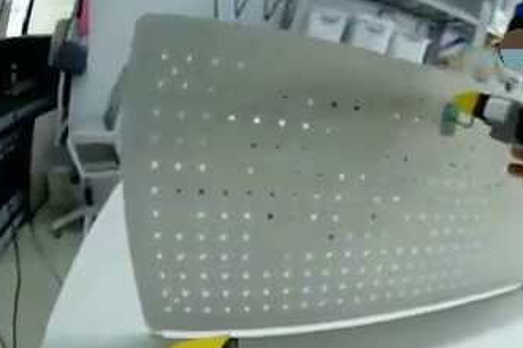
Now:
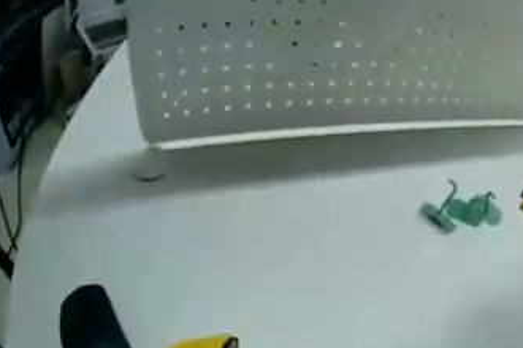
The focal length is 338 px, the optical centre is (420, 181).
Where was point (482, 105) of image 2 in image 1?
[465, 285]
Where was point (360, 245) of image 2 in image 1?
out of view
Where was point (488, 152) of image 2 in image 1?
[475, 331]
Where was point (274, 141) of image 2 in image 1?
[273, 338]
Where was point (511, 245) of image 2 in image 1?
out of view
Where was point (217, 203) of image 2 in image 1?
out of view
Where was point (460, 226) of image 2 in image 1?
out of view
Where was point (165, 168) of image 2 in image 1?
out of view
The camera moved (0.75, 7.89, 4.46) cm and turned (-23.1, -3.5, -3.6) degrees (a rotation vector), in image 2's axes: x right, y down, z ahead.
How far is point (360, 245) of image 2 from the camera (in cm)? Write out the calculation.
In image 1: out of view, so can't triangulate
Depth by eye ≈ 31.7 cm
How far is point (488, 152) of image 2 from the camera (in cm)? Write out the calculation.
In image 1: (475, 331)
Lens distortion: too large to triangulate
Depth by eye ≈ 51.6 cm
